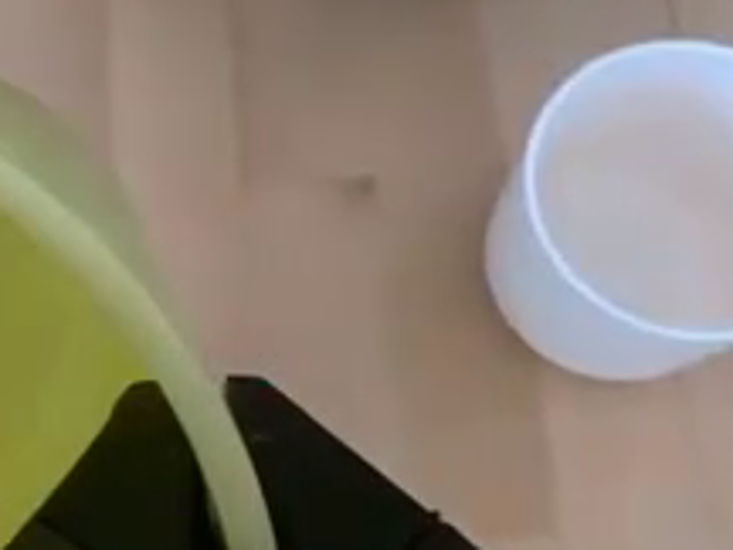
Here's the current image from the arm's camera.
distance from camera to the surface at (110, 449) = 85 mm
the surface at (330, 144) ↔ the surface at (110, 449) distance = 338 mm
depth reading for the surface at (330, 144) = 417 mm
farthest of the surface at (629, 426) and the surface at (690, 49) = The surface at (629, 426)
